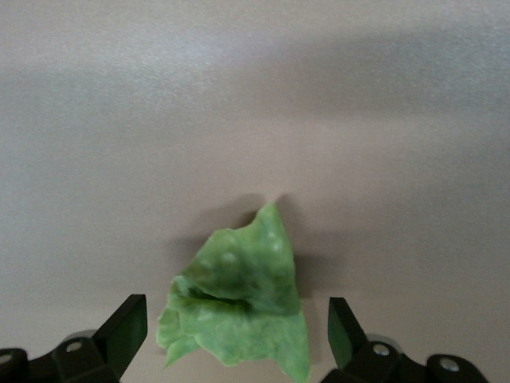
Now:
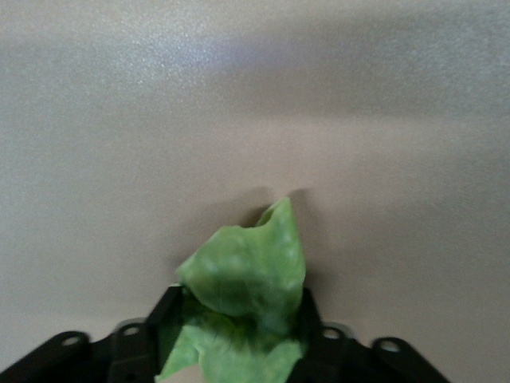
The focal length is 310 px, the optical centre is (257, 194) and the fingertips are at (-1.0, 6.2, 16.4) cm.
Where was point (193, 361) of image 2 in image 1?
[194, 346]
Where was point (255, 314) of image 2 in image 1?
[251, 297]
